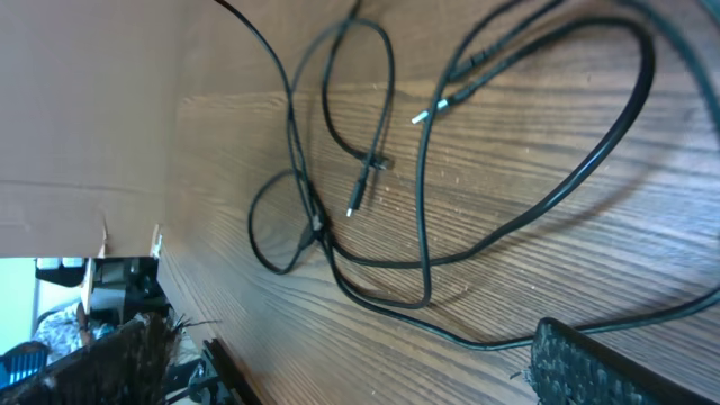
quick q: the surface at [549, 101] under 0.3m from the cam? yep
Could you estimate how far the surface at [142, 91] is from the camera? 0.788m
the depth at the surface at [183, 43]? 0.802m
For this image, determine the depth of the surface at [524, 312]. 0.204m
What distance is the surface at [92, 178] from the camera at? 0.758m
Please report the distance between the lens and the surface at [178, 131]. 0.791m
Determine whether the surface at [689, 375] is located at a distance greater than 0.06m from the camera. yep
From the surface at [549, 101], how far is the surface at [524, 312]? 0.118m
